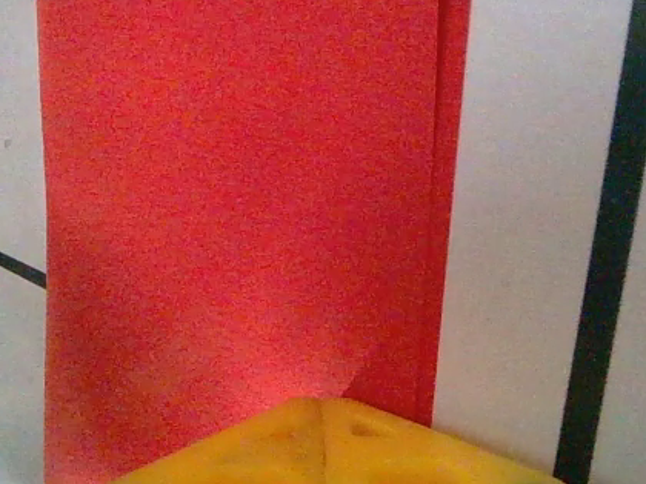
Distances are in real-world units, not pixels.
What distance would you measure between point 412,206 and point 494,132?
0.01 m

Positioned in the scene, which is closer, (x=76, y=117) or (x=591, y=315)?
(x=591, y=315)

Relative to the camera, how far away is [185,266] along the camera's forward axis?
10.2cm

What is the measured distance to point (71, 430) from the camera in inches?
5.24

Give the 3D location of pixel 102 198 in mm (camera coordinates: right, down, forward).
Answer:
(-42, -8, 114)

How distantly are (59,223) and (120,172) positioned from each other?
0.03 meters

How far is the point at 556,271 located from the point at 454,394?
0.066 ft

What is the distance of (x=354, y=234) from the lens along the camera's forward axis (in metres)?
0.08

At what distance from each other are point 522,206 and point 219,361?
5.7 centimetres

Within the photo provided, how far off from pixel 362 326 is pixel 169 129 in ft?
0.15

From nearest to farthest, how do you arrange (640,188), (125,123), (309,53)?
(640,188) < (309,53) < (125,123)

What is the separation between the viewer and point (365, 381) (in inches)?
3.25

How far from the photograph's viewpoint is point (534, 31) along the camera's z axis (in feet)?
0.20

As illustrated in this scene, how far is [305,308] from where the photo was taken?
87mm

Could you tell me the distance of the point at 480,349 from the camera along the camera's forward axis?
71mm

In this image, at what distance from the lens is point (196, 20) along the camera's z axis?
9.2 centimetres

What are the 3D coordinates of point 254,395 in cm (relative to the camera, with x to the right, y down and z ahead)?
(-1.1, 2.4, 9.6)

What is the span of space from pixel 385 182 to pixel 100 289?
0.07m

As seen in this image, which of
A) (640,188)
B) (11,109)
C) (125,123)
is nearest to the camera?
(640,188)

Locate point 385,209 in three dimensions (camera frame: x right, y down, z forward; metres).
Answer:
(0.008, -0.004, 0.077)

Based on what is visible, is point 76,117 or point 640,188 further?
point 76,117

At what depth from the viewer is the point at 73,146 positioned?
0.384 ft
